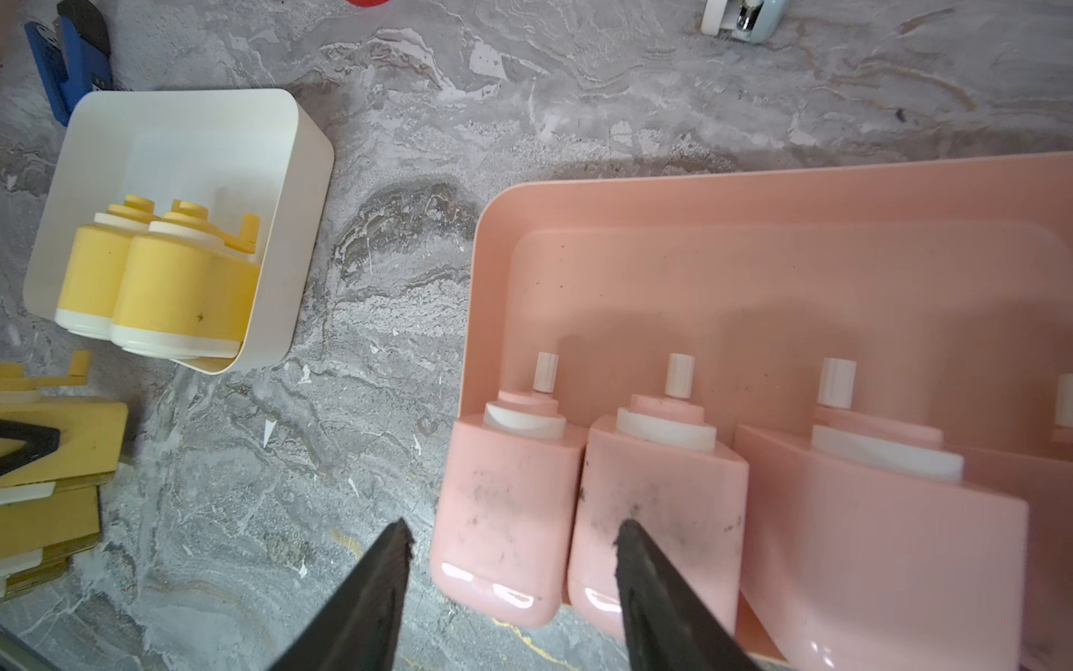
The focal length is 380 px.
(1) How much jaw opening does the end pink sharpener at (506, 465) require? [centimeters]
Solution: 5.2cm
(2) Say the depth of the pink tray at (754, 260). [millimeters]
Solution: 195mm
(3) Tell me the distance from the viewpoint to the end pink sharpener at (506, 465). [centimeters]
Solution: 14.0cm
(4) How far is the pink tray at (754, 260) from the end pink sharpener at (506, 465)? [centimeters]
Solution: 16.1cm
